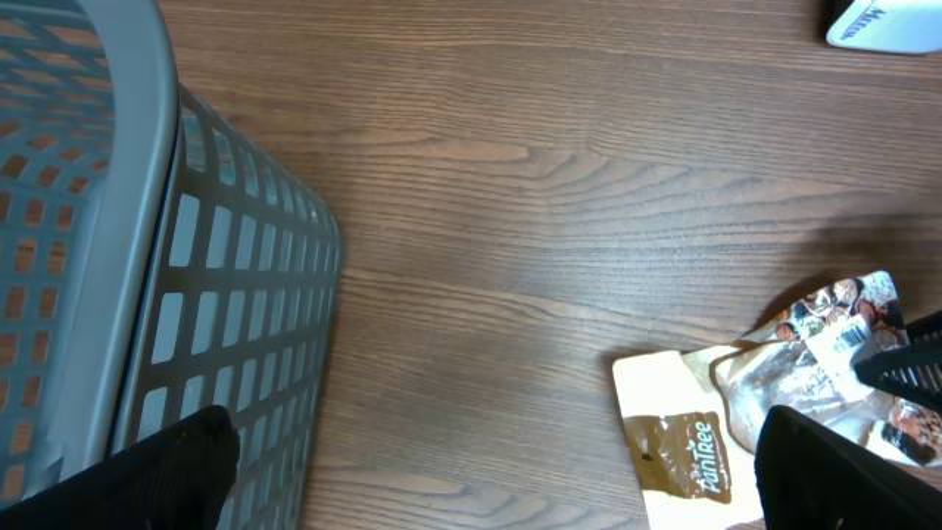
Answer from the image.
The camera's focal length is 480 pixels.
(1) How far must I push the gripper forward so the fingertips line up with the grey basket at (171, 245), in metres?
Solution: 0.082
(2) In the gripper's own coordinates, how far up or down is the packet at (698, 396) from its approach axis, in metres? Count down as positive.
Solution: 0.176
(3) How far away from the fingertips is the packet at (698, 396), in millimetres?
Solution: 324
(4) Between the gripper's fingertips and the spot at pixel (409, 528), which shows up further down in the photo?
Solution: the spot at pixel (409, 528)
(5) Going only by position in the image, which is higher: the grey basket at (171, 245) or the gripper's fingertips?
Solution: the grey basket at (171, 245)
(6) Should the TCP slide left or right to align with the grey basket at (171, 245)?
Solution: left
